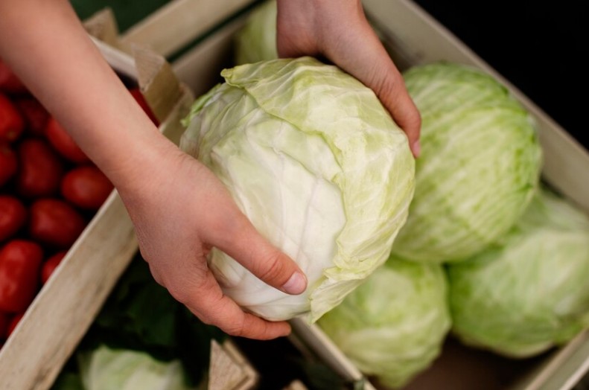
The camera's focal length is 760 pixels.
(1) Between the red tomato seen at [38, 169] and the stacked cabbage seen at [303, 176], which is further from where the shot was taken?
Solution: The red tomato
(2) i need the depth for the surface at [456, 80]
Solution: 70.6cm
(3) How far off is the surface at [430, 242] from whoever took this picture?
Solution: 70.2cm
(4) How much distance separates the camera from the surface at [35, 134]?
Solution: 78.1cm
